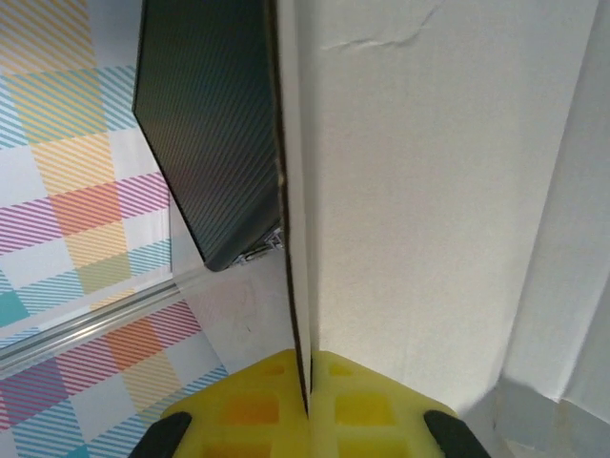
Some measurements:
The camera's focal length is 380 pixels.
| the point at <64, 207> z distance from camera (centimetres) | 52.8 |
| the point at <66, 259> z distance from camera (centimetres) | 59.9 |
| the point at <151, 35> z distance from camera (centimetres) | 29.5 |
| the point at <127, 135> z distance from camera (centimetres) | 50.3 |
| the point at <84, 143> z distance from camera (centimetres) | 47.6 |
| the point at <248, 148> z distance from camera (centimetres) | 23.3 |
